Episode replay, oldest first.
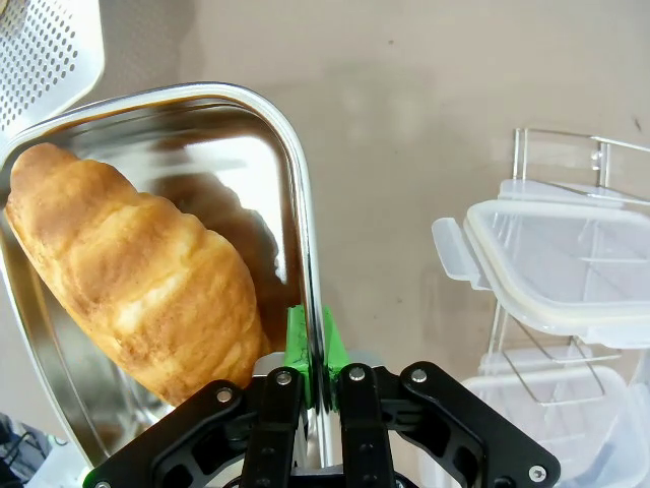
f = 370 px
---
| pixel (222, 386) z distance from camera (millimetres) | 100 |
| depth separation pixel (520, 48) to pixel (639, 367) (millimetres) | 53 |
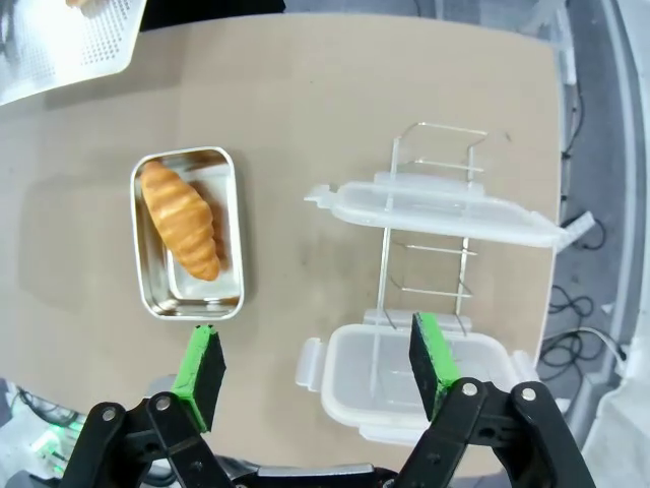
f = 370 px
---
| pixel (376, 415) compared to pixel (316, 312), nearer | pixel (376, 415) |
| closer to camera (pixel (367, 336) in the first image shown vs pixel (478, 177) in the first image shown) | pixel (478, 177) in the first image shown |
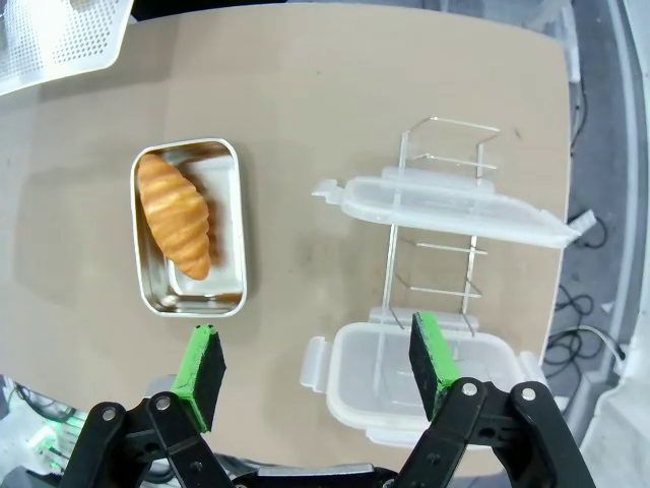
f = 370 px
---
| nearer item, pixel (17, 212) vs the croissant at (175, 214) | croissant at (175, 214) |
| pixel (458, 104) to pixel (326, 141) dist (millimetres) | 162 |
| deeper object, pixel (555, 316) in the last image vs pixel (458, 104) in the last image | pixel (555, 316) in the last image |
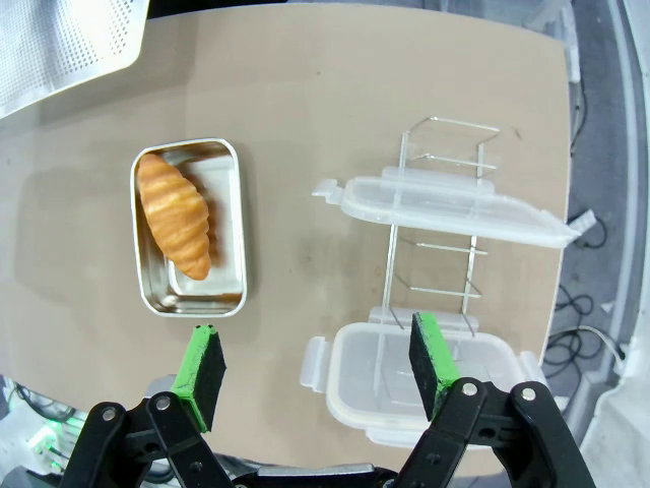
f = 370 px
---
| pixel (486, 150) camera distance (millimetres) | 390 |
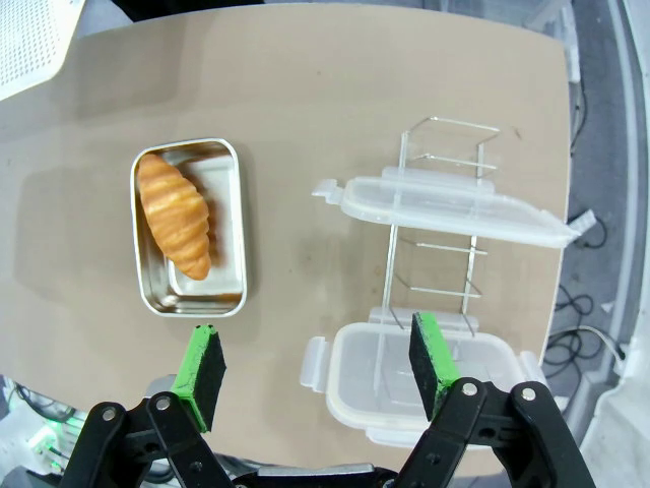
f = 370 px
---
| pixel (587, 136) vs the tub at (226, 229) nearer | tub at (226, 229) |
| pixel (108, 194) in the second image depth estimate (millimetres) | 449 |
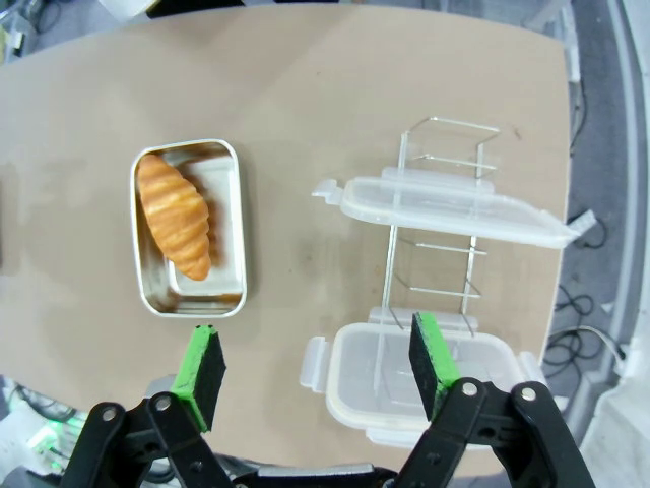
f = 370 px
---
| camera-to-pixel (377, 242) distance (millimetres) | 407 |
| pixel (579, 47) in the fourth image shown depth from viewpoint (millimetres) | 1181 |
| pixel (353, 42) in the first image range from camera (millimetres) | 257 |
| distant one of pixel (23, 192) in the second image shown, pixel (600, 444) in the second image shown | pixel (600, 444) in the second image shown |
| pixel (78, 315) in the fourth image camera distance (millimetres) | 456 |
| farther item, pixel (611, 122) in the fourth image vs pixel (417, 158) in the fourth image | pixel (611, 122) in the fourth image |
